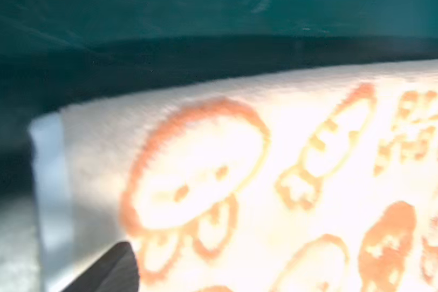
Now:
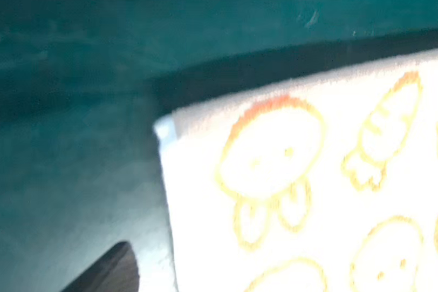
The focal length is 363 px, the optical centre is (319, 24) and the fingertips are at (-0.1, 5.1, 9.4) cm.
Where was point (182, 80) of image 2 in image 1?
[79, 60]
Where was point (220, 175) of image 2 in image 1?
[127, 194]
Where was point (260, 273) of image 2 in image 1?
out of view
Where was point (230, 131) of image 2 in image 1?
[145, 140]
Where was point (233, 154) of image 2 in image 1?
[147, 169]
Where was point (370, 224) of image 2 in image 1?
[297, 246]
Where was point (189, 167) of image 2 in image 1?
[80, 183]
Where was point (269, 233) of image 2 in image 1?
[179, 260]
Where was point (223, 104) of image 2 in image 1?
[138, 104]
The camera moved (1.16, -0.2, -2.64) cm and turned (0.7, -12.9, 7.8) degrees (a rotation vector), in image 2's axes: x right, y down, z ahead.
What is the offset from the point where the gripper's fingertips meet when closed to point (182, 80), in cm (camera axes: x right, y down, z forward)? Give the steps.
Same point in image 1: (79, 60)
Lens distortion: small
Corrected for the turn = (79, 60) rotated by (-0.7, 12.9, -7.8) degrees = (189, 84)
Shift in x = 189 - 182 = 7 px, too small to triangulate
Depth ≈ 14.1 cm
Right of the camera ≈ -5.3 cm
Down from the camera ≈ 2.0 cm
From the fingertips = (right, down, depth) - fingertips = (-5.3, 2.0, 14.1) - (-0.1, 5.1, 9.4) = (-5.2, -3.1, 4.7) cm
If I closed now, would that point be between the fingertips? no
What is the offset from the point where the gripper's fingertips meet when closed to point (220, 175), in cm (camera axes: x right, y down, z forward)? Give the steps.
Same point in image 1: (127, 194)
Lens distortion: small
Corrected for the turn = (127, 194) rotated by (-0.7, 12.9, -7.8) degrees = (243, 203)
Shift in y = 203 - 175 = 28 px
Pixels from centre = 203 - 24 = 179 px
Depth = (focal length · move down - pixels from centre · move ahead) / shift = (363 · (-0.2) - 179 · (-2.64)) / 28 = (-72.6 - (-472.56)) / 28 = 399.96 / 28 = 14.3 cm
Right of the camera ≈ -3.9 cm
Down from the camera ≈ 5.5 cm
From the fingertips = (right, down, depth) - fingertips = (-3.9, 5.5, 14.3) - (-0.1, 5.1, 9.4) = (-3.8, 0.4, 4.9) cm
If I closed now, would that point be between the fingertips? no
